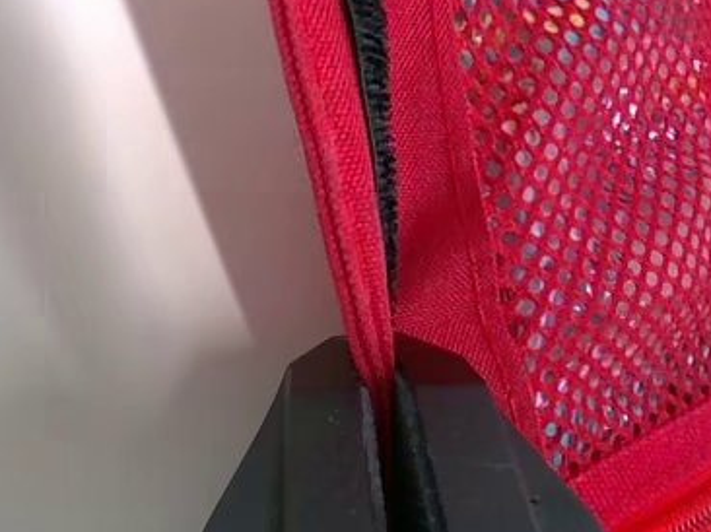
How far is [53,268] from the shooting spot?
8.5 centimetres

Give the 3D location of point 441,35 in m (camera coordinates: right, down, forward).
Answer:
(0.012, -0.032, 0.108)

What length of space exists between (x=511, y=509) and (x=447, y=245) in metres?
0.047

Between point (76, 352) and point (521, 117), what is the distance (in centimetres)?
7.2

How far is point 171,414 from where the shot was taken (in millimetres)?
91

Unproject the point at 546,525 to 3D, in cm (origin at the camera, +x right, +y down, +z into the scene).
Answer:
(1.6, 2.2, 6.4)

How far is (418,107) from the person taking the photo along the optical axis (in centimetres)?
10.4

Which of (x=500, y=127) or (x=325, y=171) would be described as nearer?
(x=325, y=171)

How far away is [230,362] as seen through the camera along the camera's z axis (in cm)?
9.7

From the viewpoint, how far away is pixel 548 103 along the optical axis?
12.1cm

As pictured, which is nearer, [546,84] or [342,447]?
[342,447]

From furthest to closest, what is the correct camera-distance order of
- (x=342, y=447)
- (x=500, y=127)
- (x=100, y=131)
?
(x=500, y=127)
(x=100, y=131)
(x=342, y=447)

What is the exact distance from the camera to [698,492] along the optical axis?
0.125 meters

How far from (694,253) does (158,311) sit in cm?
9.4

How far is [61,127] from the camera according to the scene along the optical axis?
0.288 feet

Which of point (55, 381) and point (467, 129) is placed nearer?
point (55, 381)

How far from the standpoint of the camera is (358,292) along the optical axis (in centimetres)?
7.8

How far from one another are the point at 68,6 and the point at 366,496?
67 millimetres

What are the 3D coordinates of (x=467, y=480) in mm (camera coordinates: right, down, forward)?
(10, 19, 66)

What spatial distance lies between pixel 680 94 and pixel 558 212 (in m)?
0.043

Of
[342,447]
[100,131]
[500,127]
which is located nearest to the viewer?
[342,447]

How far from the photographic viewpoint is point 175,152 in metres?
0.095

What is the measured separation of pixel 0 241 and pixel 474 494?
0.187 feet
